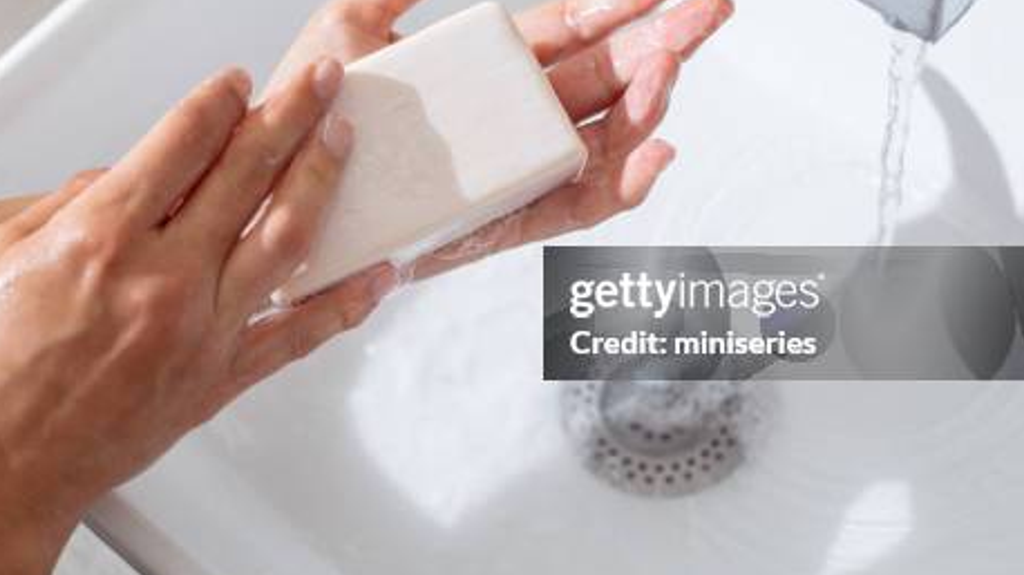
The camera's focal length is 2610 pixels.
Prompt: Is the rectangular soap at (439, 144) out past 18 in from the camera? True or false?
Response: true

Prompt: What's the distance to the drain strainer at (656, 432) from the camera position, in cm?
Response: Looks like 83.9 cm.

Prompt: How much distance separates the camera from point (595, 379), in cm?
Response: About 85.3 cm from the camera.

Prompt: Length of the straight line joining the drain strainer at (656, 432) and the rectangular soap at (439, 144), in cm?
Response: Looks like 13.8 cm.

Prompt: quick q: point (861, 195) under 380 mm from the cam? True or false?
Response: false

